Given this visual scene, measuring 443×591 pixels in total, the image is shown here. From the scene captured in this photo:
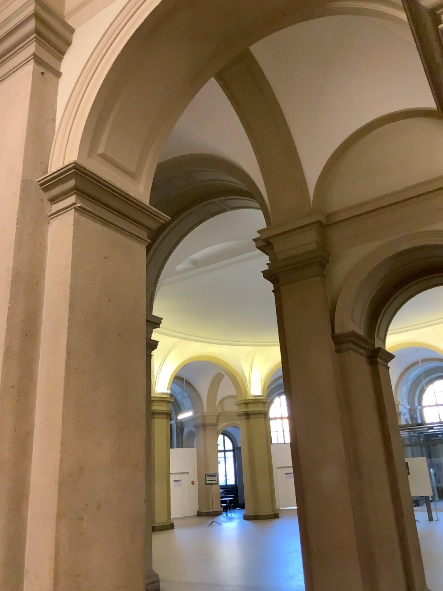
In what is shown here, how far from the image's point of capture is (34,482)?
2.05 m

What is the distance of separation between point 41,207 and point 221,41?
1.39m

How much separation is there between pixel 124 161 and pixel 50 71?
63 centimetres

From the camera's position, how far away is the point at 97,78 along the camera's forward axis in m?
2.59

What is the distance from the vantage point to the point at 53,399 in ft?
7.16

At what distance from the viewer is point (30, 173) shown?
254 cm

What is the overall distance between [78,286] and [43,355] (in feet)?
1.21

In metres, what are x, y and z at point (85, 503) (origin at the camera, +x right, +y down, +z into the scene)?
(-0.58, 0.91, 2.09)

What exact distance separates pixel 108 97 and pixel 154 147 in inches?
16.2

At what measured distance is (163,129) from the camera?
3018 mm

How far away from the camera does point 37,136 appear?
8.69ft

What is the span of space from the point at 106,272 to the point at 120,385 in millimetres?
584

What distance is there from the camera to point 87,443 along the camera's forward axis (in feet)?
7.17

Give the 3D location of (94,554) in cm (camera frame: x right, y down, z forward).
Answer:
(-53, 111, 207)

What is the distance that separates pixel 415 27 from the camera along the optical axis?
175 centimetres

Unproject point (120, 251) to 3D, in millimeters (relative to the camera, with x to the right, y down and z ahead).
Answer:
(-548, -205, 2676)

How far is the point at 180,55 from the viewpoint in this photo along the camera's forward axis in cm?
279
